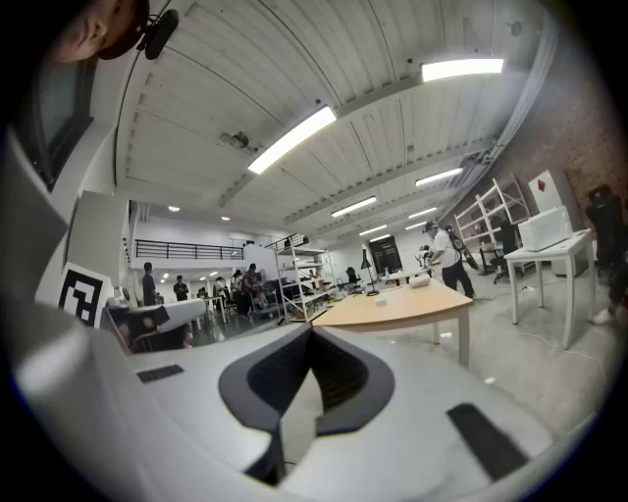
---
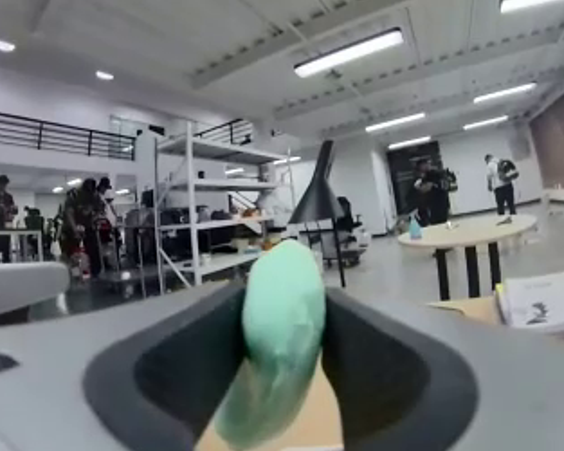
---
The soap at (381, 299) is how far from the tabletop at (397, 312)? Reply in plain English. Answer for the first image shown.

It's about 24 centimetres.

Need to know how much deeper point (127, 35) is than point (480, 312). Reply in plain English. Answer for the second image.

I'd say 151 centimetres.

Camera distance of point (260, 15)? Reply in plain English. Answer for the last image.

212 centimetres or so.

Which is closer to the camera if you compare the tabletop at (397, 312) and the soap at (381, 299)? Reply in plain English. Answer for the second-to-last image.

The tabletop is nearer the lens.

